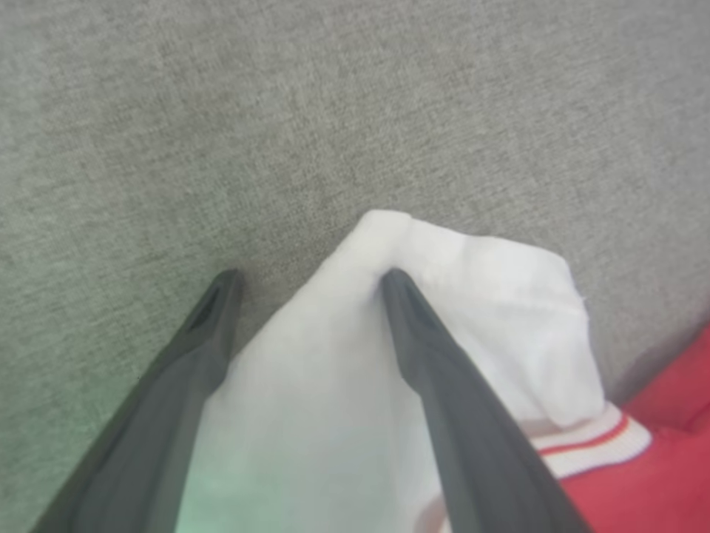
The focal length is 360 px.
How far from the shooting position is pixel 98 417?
85 millimetres

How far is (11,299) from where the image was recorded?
0.076 m

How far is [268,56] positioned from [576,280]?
0.107m

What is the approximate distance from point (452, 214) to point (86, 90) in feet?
0.309

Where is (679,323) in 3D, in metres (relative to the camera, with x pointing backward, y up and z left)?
(-0.131, -0.020, -0.112)

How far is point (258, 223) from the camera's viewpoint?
88 mm

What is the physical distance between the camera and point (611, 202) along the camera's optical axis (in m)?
0.114

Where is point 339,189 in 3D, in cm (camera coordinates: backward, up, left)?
(-9.1, 2.0, 0.4)

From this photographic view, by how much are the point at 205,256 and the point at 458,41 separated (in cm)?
8.5

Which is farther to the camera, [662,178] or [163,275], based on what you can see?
[662,178]

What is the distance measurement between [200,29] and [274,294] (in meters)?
0.065

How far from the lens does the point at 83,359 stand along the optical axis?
0.082m

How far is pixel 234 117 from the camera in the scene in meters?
0.083

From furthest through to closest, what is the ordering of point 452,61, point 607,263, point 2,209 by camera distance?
point 607,263, point 452,61, point 2,209

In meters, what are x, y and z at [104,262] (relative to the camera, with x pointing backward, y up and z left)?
(-0.080, 0.001, 0.058)

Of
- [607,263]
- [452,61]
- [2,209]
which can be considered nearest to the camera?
[2,209]

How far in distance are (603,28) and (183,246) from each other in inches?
5.15

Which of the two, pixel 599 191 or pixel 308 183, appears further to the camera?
pixel 599 191

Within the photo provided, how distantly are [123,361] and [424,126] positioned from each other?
3.77 inches

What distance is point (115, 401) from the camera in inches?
3.36

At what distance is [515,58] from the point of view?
0.322 feet

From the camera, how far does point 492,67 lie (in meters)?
0.097

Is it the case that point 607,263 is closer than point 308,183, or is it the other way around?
point 308,183
